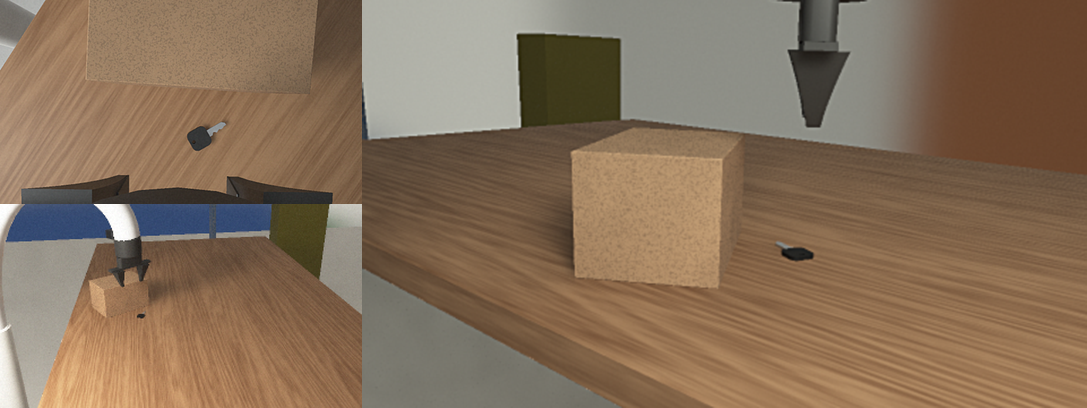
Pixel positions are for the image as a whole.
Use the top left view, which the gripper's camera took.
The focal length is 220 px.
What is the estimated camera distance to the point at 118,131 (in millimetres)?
239

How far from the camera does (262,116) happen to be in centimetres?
24.3

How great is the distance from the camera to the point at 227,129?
0.796 feet

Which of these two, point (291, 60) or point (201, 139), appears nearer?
point (291, 60)

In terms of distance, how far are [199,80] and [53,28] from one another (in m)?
0.181

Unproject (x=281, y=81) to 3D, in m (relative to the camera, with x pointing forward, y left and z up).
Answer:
(0.148, -0.067, 0.014)

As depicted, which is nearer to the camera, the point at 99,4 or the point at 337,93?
the point at 99,4

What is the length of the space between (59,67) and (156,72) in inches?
5.69

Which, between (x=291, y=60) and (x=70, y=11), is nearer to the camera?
(x=291, y=60)

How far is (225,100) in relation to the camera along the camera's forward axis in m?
0.241

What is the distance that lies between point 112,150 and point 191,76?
142 millimetres

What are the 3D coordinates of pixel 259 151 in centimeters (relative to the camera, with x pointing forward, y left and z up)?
(24.5, -8.8, -5.5)

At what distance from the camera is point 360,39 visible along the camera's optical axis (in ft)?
0.794

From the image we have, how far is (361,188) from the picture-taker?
25.0 centimetres

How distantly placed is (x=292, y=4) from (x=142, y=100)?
0.160 metres

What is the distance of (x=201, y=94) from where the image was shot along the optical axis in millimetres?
240

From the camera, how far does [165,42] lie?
14.4cm
